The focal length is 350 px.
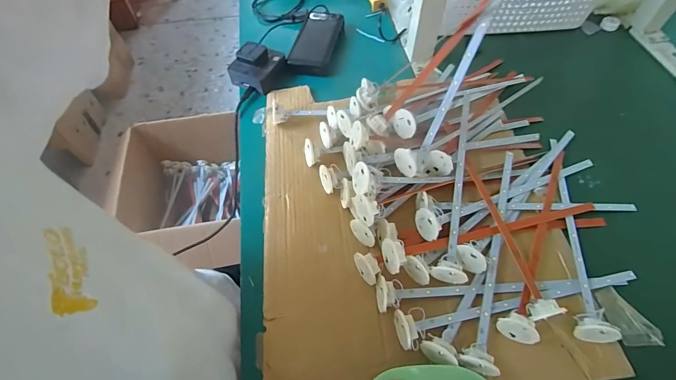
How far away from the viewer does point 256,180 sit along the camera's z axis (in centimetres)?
50.3

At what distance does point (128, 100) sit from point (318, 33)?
4.719 feet

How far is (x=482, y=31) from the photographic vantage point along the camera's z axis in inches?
15.61

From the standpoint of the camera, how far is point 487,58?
65.7 cm

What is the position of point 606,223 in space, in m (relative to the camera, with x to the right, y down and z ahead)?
(0.353, 0.044, 0.460)

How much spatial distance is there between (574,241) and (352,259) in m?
0.28

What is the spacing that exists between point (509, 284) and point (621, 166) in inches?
13.63

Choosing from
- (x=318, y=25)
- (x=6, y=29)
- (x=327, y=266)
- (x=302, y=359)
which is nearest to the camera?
(x=6, y=29)

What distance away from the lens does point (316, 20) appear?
0.67m

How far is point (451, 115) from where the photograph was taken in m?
0.54

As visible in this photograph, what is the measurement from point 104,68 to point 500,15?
0.65 m

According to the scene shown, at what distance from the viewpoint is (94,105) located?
1.57 metres

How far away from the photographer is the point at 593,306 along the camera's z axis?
381 millimetres

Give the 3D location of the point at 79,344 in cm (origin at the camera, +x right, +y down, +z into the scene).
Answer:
(-15.1, 9.1, 20.4)

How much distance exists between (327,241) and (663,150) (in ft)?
1.86

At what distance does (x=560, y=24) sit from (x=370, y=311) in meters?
0.67

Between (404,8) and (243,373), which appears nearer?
(243,373)

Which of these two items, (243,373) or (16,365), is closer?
(16,365)

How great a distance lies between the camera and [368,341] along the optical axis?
0.37 m

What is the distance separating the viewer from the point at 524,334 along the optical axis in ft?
1.15

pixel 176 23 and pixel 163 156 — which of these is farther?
pixel 176 23

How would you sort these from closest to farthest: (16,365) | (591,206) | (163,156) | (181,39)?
1. (16,365)
2. (591,206)
3. (163,156)
4. (181,39)

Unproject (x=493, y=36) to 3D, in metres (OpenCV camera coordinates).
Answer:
(0.305, -0.303, 0.687)
